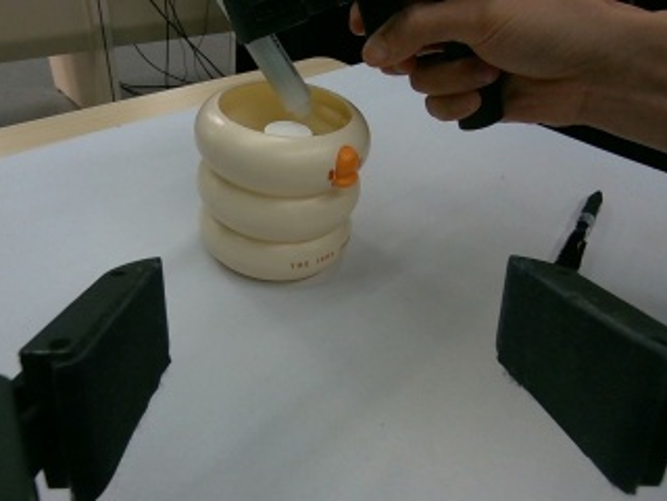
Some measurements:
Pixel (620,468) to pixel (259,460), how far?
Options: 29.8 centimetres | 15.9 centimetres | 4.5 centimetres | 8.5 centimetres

15.9 centimetres

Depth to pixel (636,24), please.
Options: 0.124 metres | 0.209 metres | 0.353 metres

0.209 metres

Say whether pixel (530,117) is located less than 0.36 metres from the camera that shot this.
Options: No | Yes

Yes

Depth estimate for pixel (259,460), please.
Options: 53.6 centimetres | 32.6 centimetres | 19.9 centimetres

19.9 centimetres

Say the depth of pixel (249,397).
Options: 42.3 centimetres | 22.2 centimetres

22.2 centimetres

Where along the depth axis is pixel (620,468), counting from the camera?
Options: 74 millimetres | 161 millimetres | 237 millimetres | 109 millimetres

74 millimetres

